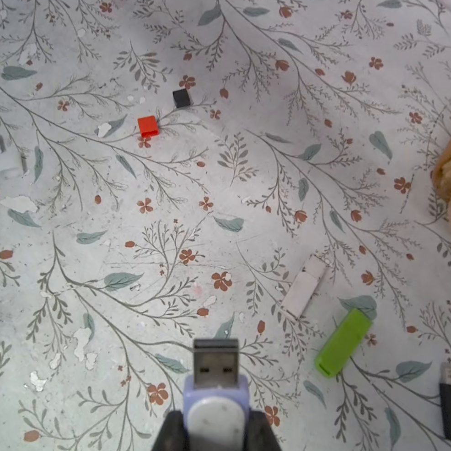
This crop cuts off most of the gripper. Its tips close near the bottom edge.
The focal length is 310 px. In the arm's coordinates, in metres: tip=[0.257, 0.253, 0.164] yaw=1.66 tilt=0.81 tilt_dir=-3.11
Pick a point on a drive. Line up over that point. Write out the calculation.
Drive: pixel (215, 431)
Spot straight below the gripper: (217, 430)
Gap right in the picture ≈ -0.001 m
Gap up in the picture ≈ 0.002 m
Picture right, in the arm's axes = (cos(yaw), sin(yaw)) = (cos(1.66), sin(1.66)) = (-0.089, 0.996)
Picture up, in the arm's axes = (-sin(yaw), cos(yaw)) = (-0.996, -0.089)
Move = gap right × picture right + gap up × picture up = -0.001 × (-0.089, 0.996) + 0.002 × (-0.996, -0.089) = (-0.002, -0.001) m
Goal = tip + move = (0.257, 0.253) + (-0.002, -0.001) = (0.255, 0.252) m
Length of the move = √((-0.002)² + (-0.001)²) = 0.002 m
Lined up before the move (within 0.02 m)? 0.002 < 0.02, so yes
